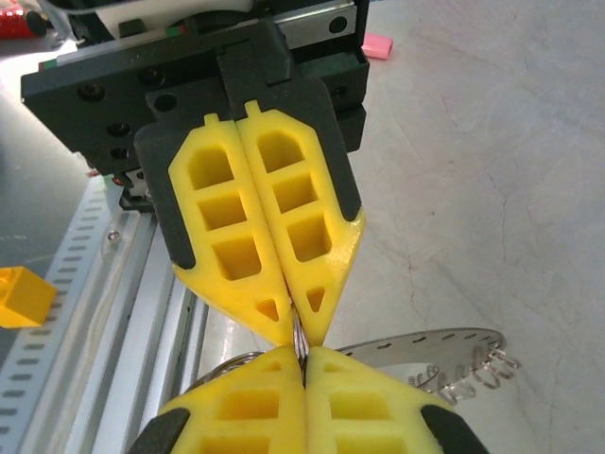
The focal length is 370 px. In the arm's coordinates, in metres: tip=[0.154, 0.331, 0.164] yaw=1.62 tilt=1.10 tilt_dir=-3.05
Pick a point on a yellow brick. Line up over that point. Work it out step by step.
Yellow brick: at (25, 295)
Where the gripper would land: (327, 445)
Offset right in the image ≈ -0.217 m
Offset up in the image ≈ 0.095 m
Image right, in the arm's axes = (cos(yaw), sin(yaw)) = (cos(1.62), sin(1.62)) = (-0.049, 0.999)
Image up, in the arm's axes = (-sin(yaw), cos(yaw)) = (-0.999, -0.049)
Move = offset right * image right + offset up * image up = -0.217 * (-0.049, 0.999) + 0.095 * (-0.999, -0.049) = (-0.084, -0.221) m
Goal = tip + move = (0.154, 0.331) + (-0.084, -0.221) = (0.070, 0.110) m
Distance to move = sqrt((-0.084)^2 + (-0.221)^2) = 0.236 m
Lined up to begin with (within 0.02 m)? 0.236 >= 0.02, so no
